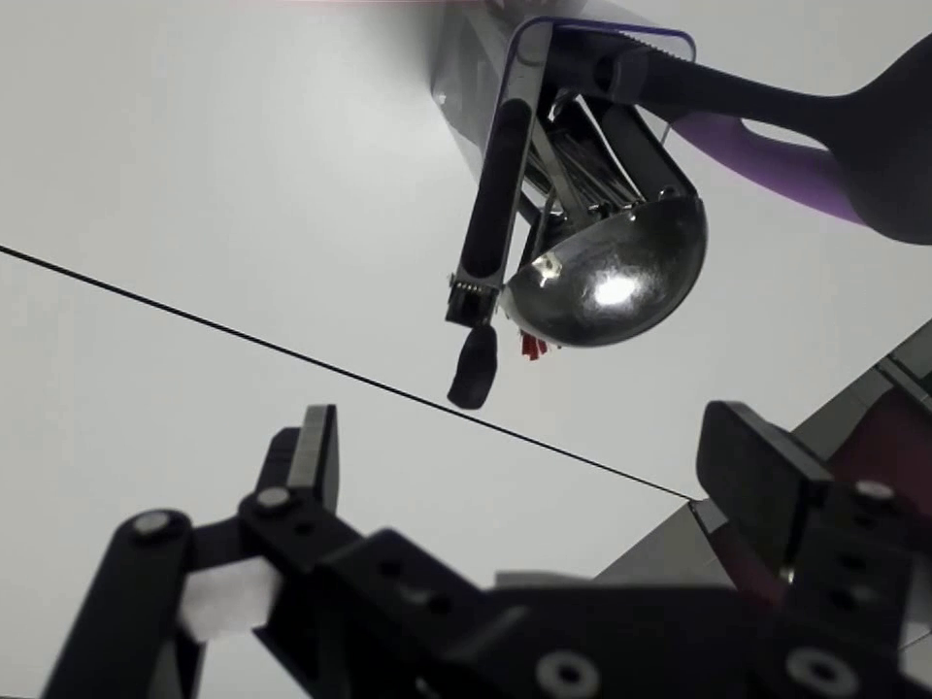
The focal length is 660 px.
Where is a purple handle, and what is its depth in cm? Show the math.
Location: (790, 168)
Endpoints: (671, 122), (841, 188)
Span in the image = √((841 − 671)² + (188 − 122)²) = 182 px
Actual span ≈ 9.5 cm
Depth = focal length × actual span ÷ span in the image = 660 × 9.5 ÷ 182 = 34.5 cm
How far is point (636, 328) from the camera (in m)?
0.267
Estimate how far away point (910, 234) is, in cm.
28.2
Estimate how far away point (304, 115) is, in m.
0.503
